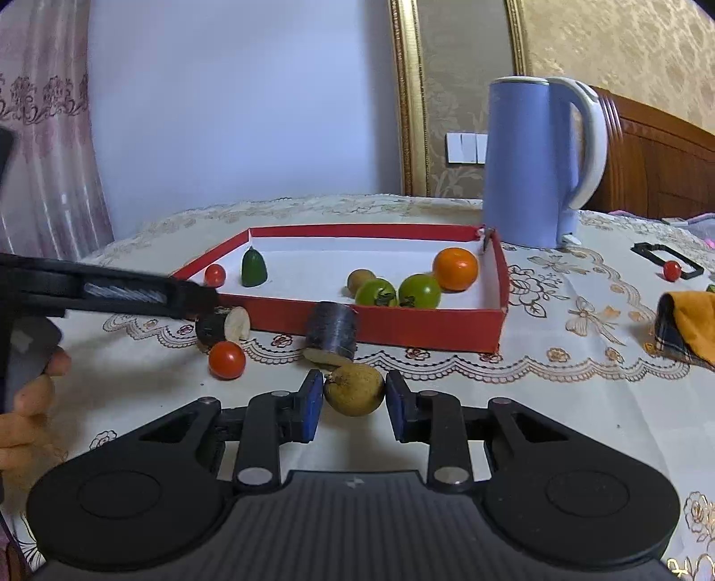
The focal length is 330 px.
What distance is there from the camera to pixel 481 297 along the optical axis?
0.940ft

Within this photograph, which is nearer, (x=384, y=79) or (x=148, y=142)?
(x=384, y=79)

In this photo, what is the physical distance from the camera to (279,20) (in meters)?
0.791

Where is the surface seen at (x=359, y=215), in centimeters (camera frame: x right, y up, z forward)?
(1.2, 14.6, 58.2)

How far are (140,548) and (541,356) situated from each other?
24.4 centimetres

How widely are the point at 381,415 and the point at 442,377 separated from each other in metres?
0.051

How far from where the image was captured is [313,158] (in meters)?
1.006

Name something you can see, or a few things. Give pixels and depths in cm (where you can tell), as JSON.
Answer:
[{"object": "tomato", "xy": [215, 275], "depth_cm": 35.0}, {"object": "red tray", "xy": [393, 323], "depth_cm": 22.9}, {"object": "brown fruit", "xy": [360, 279]}, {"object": "small brownish fruit", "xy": [354, 389], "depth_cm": 12.7}]

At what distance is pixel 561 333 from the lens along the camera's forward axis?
229 millimetres

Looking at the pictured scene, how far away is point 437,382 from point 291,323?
12.0 centimetres

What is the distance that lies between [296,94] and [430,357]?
99.7 cm

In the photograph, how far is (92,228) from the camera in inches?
42.68

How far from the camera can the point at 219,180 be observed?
1054 mm

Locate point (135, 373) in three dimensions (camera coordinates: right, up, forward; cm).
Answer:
(-17.9, -6.3, 22.8)

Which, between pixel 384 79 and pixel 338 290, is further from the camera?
pixel 384 79

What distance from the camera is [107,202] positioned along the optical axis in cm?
111.3

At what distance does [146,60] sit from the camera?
0.843 meters

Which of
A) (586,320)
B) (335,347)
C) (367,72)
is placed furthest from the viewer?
(367,72)
